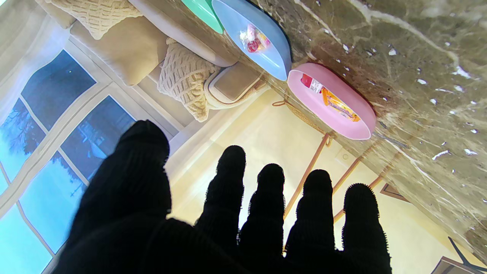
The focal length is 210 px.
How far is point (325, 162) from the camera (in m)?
0.57
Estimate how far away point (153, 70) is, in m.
0.63
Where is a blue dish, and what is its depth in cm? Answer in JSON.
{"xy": [237, 13], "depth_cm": 24.2}
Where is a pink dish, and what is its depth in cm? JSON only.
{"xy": [357, 130], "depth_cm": 29.1}
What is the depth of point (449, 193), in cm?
27.7
